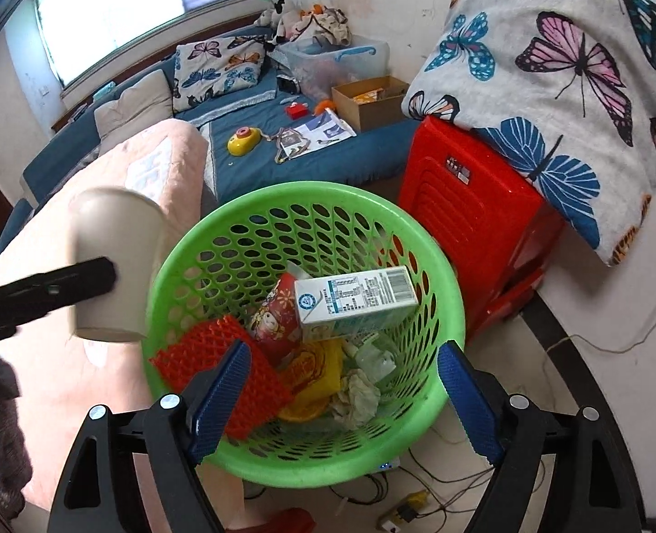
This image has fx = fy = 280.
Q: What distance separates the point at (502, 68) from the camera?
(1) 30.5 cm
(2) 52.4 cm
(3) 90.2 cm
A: (1) 30.5 cm
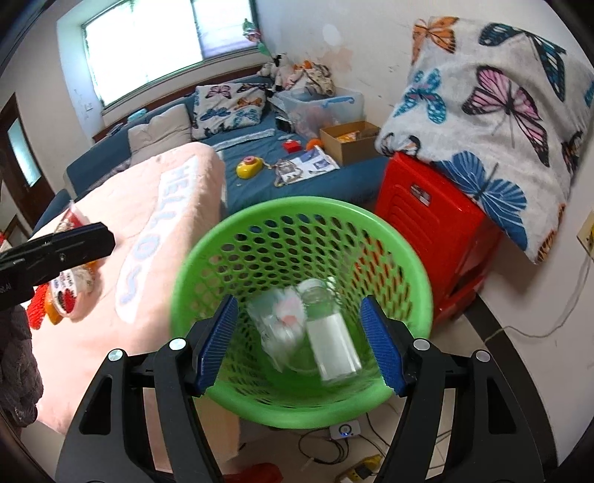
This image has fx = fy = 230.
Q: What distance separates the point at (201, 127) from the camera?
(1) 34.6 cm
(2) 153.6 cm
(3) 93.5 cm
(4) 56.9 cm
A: (2) 153.6 cm
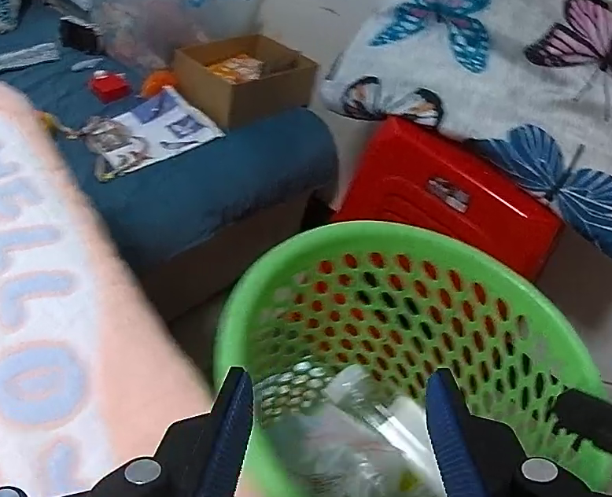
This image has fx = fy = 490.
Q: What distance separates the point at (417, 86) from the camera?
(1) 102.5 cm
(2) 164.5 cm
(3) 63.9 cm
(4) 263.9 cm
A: (3) 63.9 cm
